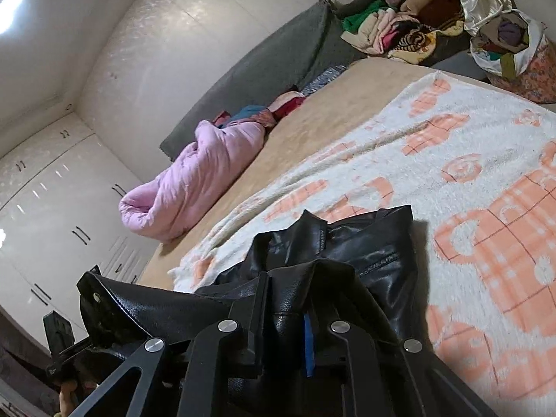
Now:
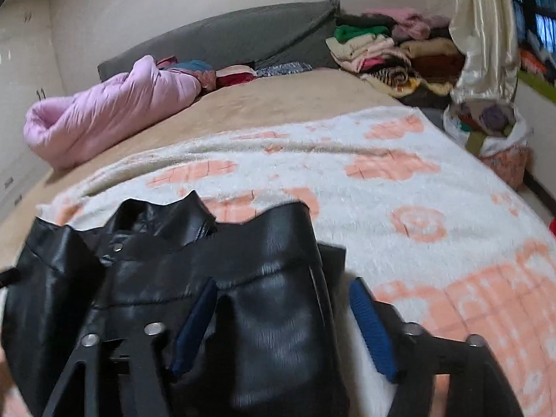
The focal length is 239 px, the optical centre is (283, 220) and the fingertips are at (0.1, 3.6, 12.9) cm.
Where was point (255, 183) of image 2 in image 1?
[345, 188]
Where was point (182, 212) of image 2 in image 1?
[303, 227]
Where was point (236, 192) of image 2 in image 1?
[335, 200]
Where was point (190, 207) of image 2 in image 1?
[307, 221]
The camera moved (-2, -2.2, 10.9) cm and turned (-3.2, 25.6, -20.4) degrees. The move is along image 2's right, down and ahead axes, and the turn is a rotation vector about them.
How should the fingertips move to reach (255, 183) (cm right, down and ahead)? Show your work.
Same point in image 1: (345, 188)
Lens distortion: small
Without the rotation = (345, 188) rotated by (3.2, -25.6, 20.4) degrees = (248, 180)
Shift in x = 248 - 255 = -7 px, too small to triangulate
Depth by eye: about 33.2 cm
Right of the camera = (x - centre x) * depth / focal length = (255 - 283) * 33.2 / 239 = -3.9 cm
Down from the camera = (y - centre y) * depth / focal length = (183 - 220) * 33.2 / 239 = -5.1 cm
From the fingertips = (right, down, depth) - fingertips = (-3.9, -5.1, 33.2) - (0.1, 3.6, 12.9) = (-4.0, -8.7, 20.3) cm
Between the fingers? no
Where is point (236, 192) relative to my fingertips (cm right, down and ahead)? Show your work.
Same point in image 1: (335, 200)
Lens distortion: small
Without the rotation = (335, 200) rotated by (3.2, -25.6, 20.4) degrees = (235, 187)
Shift in y = 187 - 192 = -5 px, too small to triangulate
Depth by eye: about 32.3 cm
Right of the camera = (x - centre x) * depth / focal length = (236 - 283) * 32.3 / 239 = -6.4 cm
Down from the camera = (y - centre y) * depth / focal length = (192 - 220) * 32.3 / 239 = -3.8 cm
From the fingertips = (right, down, depth) - fingertips = (-6.4, -3.8, 32.3) - (0.1, 3.6, 12.9) = (-6.5, -7.4, 19.4) cm
Between the fingers? no
